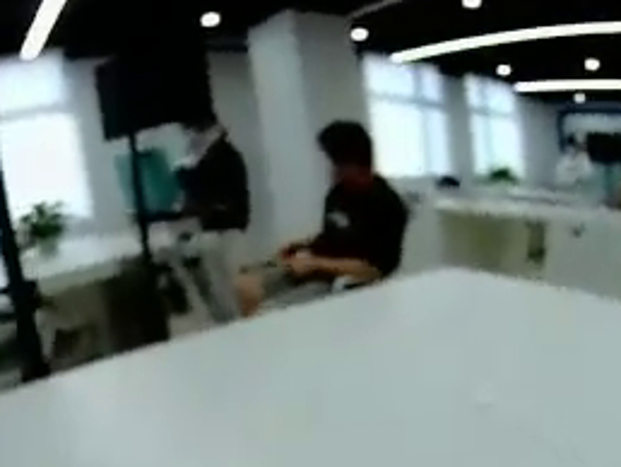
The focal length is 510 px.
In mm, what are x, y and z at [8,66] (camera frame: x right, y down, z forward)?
(-2277, -1529, 3494)

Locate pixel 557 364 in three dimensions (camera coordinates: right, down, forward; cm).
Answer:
(32.9, 14.5, 60.1)

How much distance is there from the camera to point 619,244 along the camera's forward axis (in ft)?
7.305

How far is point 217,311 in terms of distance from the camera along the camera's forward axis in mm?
2324

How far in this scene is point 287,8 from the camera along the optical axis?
3.838 metres

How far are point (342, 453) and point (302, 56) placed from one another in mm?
3708

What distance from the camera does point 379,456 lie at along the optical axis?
0.415 meters

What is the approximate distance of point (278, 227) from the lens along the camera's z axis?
432.9 centimetres

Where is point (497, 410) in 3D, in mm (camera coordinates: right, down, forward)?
(201, 169, 488)

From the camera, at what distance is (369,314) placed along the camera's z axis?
2.816 feet

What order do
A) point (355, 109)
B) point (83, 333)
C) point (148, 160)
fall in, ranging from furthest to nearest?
point (355, 109), point (83, 333), point (148, 160)

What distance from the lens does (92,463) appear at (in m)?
0.413

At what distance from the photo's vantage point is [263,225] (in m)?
4.509

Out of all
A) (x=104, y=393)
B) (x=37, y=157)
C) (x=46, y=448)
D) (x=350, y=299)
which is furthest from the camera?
(x=37, y=157)

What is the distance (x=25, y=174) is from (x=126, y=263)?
222.7 centimetres

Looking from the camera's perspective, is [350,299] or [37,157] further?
[37,157]

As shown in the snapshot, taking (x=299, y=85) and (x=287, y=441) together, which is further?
(x=299, y=85)

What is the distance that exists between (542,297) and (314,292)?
48.41 inches

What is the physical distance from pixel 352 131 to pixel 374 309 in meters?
1.259

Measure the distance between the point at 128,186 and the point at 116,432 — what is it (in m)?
1.525

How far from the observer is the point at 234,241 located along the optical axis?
2.508 meters

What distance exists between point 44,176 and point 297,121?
6.593 feet

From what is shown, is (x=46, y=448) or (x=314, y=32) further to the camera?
(x=314, y=32)
